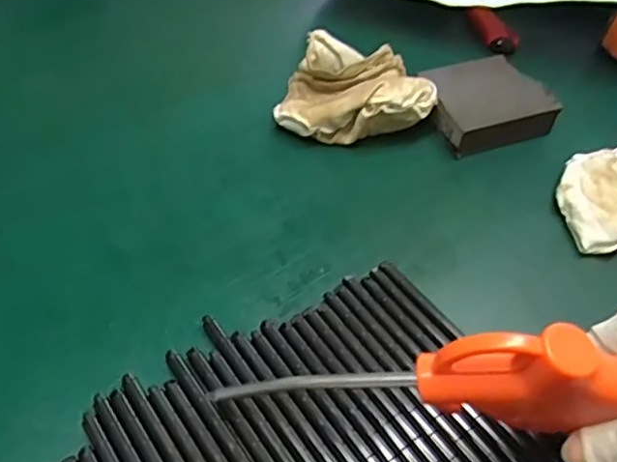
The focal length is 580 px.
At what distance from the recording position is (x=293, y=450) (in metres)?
0.271

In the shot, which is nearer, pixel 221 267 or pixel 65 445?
pixel 65 445

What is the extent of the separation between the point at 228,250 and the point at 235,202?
3.9 cm

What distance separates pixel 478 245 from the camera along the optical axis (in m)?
0.364

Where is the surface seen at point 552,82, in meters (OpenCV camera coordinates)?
(0.217, -0.132, 0.518)

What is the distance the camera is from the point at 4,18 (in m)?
0.546

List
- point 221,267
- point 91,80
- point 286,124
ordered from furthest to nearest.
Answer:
1. point 91,80
2. point 286,124
3. point 221,267

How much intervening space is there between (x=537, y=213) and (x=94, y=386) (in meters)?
0.290

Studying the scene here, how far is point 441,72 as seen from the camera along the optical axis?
442 millimetres

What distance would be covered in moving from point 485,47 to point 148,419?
0.417 metres

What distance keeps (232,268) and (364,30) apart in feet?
1.039

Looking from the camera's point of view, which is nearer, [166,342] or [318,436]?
[318,436]

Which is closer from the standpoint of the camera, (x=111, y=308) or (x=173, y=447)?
(x=173, y=447)

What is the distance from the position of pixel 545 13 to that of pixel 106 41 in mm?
409

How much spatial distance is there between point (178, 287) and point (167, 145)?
4.84 inches

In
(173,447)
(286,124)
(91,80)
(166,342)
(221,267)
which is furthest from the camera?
(91,80)

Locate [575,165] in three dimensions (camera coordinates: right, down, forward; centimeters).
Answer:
(18.0, -4.4, 39.3)

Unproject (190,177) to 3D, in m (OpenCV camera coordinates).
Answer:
(-0.078, -0.035, 0.385)

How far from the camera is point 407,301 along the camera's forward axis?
326mm

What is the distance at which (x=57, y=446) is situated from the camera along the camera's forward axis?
0.271 meters

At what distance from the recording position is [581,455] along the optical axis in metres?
0.220

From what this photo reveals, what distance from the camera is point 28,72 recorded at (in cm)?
50.8

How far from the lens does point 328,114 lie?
394mm
